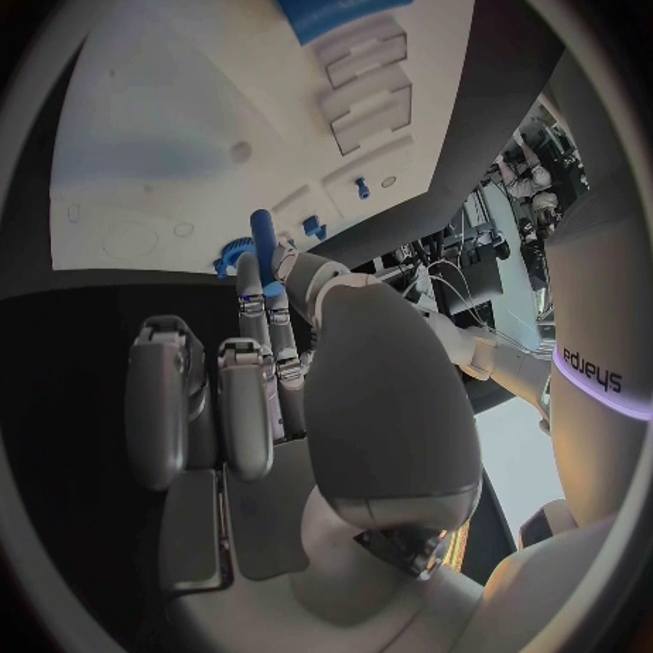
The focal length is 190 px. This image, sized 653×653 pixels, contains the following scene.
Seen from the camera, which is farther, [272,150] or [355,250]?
[355,250]

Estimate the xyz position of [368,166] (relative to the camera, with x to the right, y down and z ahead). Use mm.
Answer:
(48, -145, 184)

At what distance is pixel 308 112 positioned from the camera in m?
0.11

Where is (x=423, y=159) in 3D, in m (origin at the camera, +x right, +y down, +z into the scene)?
(0.133, -0.181, 0.201)

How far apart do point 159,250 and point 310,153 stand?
19.8 centimetres

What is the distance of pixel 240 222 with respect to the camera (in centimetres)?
20.9

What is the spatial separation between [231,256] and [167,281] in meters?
0.13

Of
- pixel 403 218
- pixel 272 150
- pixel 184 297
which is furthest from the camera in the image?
pixel 403 218

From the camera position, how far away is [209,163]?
4.51 inches

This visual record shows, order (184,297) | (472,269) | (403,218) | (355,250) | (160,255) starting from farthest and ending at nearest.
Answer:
1. (472,269)
2. (355,250)
3. (403,218)
4. (184,297)
5. (160,255)

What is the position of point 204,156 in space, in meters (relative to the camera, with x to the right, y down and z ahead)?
(-0.094, -0.106, 0.106)

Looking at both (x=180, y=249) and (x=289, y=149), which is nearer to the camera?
(x=289, y=149)

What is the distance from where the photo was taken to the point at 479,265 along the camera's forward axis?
1.19 metres

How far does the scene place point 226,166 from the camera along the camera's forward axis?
0.13m

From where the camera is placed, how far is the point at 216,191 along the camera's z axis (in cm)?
14.6

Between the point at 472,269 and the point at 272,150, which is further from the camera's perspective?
the point at 472,269

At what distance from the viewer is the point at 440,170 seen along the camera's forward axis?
24.7 cm

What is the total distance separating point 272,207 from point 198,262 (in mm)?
135

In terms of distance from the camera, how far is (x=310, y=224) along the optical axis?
0.25 meters

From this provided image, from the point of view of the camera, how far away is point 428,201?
35.8 cm

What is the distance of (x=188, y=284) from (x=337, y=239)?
0.31 meters

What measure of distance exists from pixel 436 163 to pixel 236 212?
28.1 centimetres

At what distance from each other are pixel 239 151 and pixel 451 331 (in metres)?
0.47
